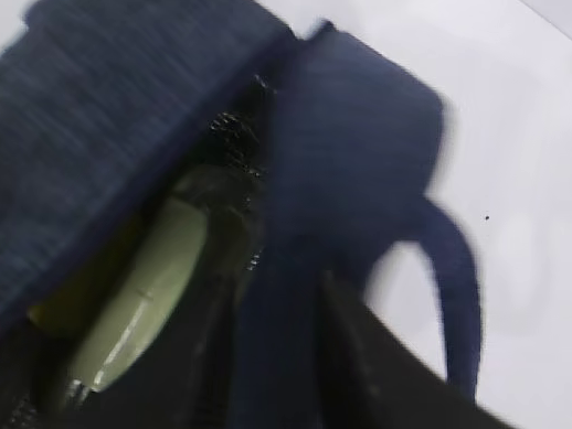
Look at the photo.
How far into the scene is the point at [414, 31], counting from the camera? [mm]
387 mm

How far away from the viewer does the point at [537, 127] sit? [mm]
413 mm

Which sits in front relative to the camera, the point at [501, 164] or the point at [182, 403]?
The point at [182, 403]

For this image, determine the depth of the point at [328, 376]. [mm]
105 mm

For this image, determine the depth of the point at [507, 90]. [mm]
407 mm

